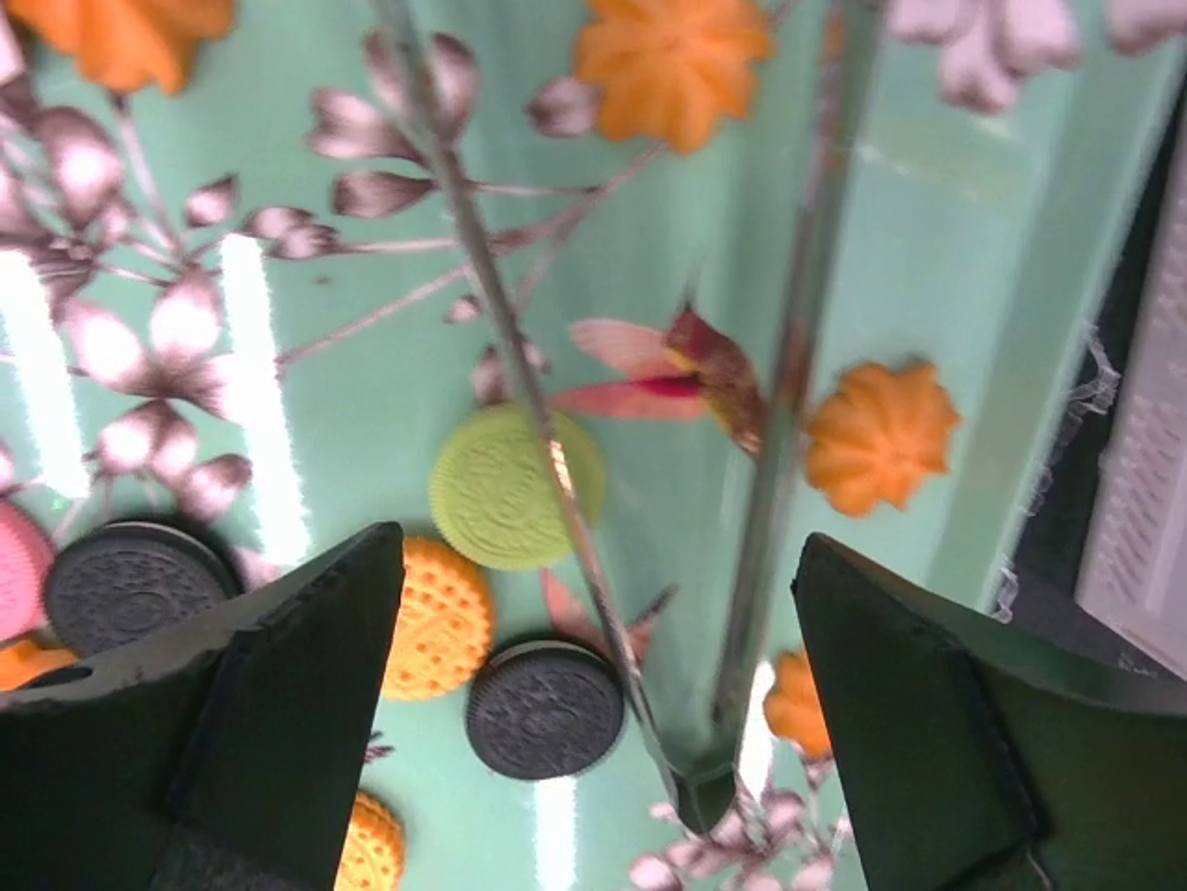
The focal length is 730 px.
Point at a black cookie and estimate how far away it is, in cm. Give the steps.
Location: (542, 706)
Opposite edges: (463, 716), (623, 693)
Apparent span = √((623 - 463)² + (716 - 693)²) = 162 px
Actual span ≈ 4.5 cm
Depth = focal length · actual span / apparent span = 730 · 4.5 / 162 = 20.3 cm
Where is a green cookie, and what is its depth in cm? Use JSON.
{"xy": [492, 487], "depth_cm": 18.4}
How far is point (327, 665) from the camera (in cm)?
11.1
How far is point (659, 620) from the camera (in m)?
0.212
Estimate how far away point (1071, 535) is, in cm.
23.2
